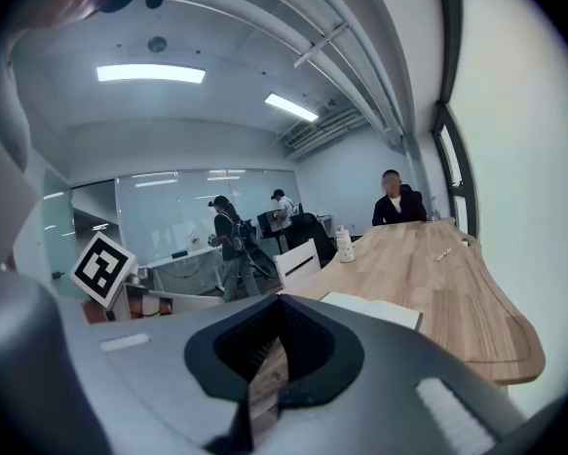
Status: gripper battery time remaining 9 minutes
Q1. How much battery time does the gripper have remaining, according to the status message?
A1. 9 minutes

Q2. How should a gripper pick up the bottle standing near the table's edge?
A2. Grasp it gently around the middle of its body and keep it upright while lifting.

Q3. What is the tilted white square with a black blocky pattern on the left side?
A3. A fiducial marker

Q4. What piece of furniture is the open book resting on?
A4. The wooden table

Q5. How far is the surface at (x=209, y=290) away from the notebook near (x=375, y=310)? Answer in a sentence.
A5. The distance separating the surface at (x=209, y=290) and the notebook near (x=375, y=310) is roughly 2.87 metres.

